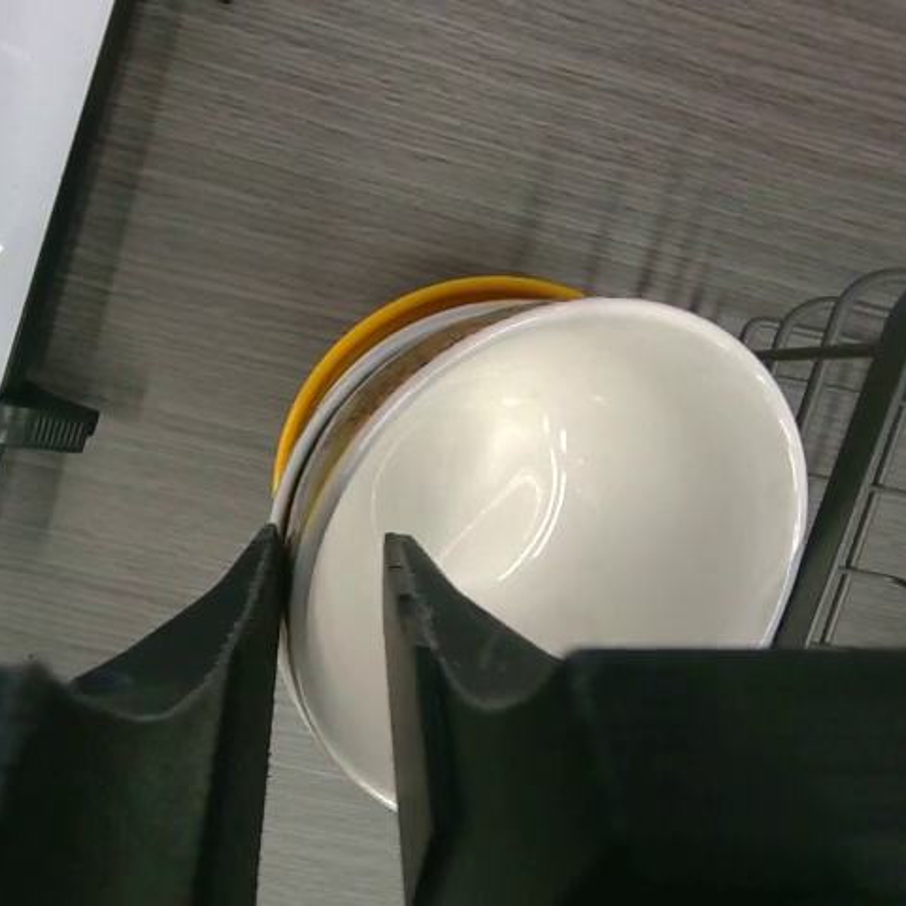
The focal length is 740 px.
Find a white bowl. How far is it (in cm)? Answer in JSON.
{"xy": [591, 461], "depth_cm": 17.8}
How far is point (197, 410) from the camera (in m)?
0.259
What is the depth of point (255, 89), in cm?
23.8
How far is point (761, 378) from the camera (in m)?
0.146
